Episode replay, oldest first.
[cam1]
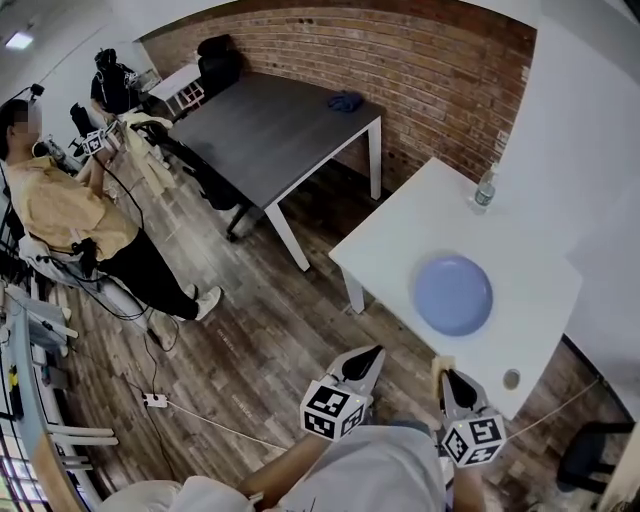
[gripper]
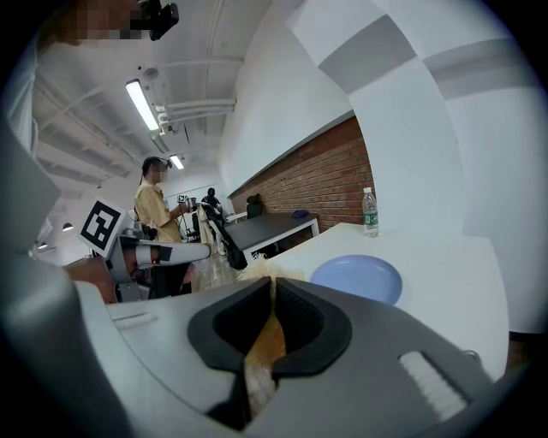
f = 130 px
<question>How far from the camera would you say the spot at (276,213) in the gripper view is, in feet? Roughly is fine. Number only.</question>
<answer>6</answer>
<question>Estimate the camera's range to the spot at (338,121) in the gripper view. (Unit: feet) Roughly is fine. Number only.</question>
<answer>2</answer>
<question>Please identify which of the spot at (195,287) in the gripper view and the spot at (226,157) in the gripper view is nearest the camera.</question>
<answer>spot at (195,287) in the gripper view</answer>
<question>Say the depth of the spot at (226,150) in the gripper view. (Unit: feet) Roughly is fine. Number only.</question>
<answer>10</answer>
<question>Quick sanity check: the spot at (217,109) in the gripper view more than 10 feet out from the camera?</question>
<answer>no</answer>
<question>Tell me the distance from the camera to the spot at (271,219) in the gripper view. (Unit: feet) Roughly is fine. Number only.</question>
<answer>5</answer>
